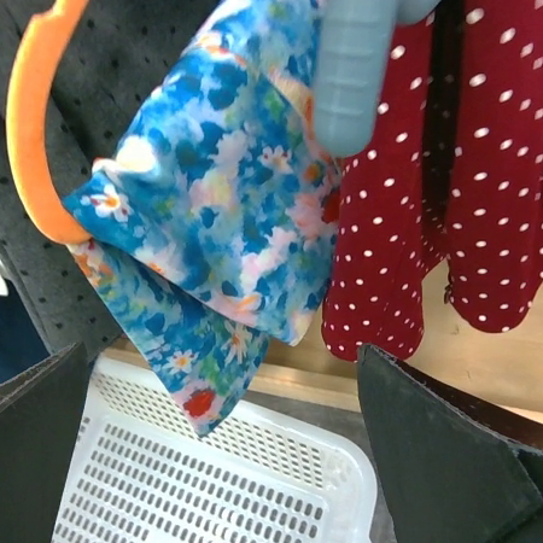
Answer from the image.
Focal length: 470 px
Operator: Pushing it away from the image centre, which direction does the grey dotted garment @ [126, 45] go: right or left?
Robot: left
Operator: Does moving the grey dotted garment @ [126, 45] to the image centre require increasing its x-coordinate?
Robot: yes
